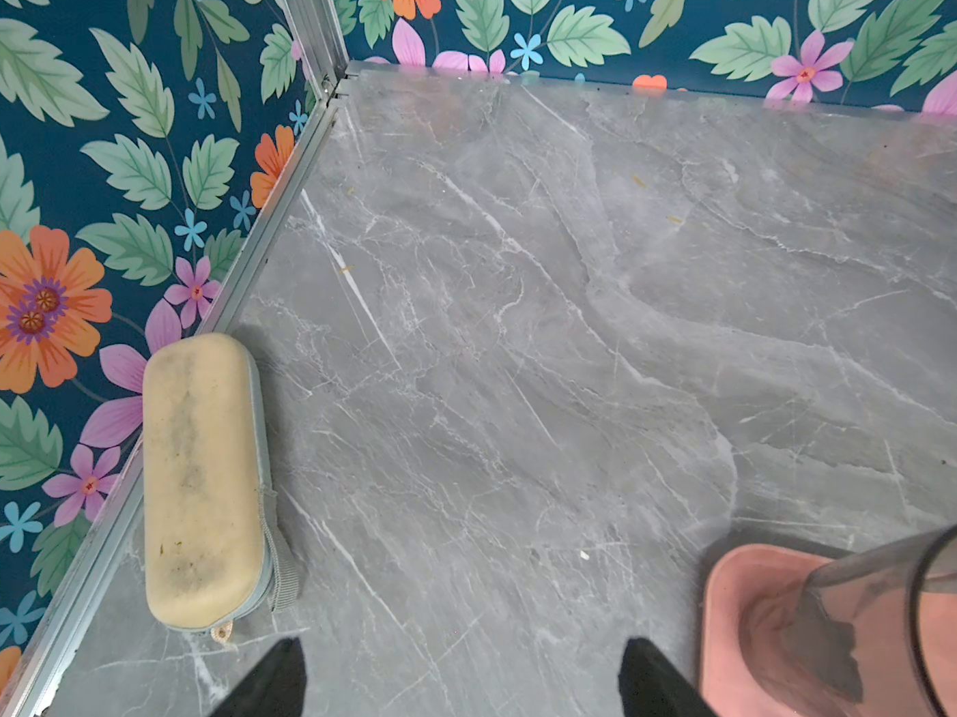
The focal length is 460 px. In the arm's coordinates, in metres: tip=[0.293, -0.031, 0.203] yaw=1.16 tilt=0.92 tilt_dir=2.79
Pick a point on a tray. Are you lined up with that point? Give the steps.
Tray: at (738, 629)
Going straight down, the gripper lands at: (486, 654)
Gap right in the picture ≈ 0.143 m
Gap up in the picture ≈ 0.010 m
Picture right, in the arm's axes = (cos(yaw), sin(yaw)) = (cos(1.16), sin(1.16)) = (0.399, 0.917)
Picture up, in the arm's axes = (-sin(yaw), cos(yaw)) = (-0.917, 0.399)
Move = gap right × picture right + gap up × picture up = 0.143 × (0.399, 0.917) + 0.010 × (-0.917, 0.399) = (0.048, 0.135) m
Goal = tip + move = (0.293, -0.031) + (0.048, 0.135) = (0.341, 0.104) m
Distance to move = √(0.048² + 0.135²) = 0.143 m
Lined up (within 0.02 m)? 0.143 ≥ 0.02, so no
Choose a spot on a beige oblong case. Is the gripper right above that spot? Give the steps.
Beige oblong case: at (203, 479)
Going straight down, the gripper lands at: (486, 654)
Gap right in the picture ≈ -0.167 m
Gap up in the picture ≈ 0.091 m
Picture right, in the arm's axes = (cos(yaw), sin(yaw)) = (cos(1.16), sin(1.16)) = (0.399, 0.917)
Picture up, in the arm's axes = (-sin(yaw), cos(yaw)) = (-0.917, 0.399)
Move = gap right × picture right + gap up × picture up = -0.167 × (0.399, 0.917) + 0.091 × (-0.917, 0.399) = (-0.150, -0.117) m
Goal = tip + move = (0.293, -0.031) + (-0.150, -0.117) = (0.143, -0.148) m
Distance to move = √((-0.150)² + (-0.117)²) = 0.190 m
Lined up (within 0.02 m)? 0.190 ≥ 0.02, so no
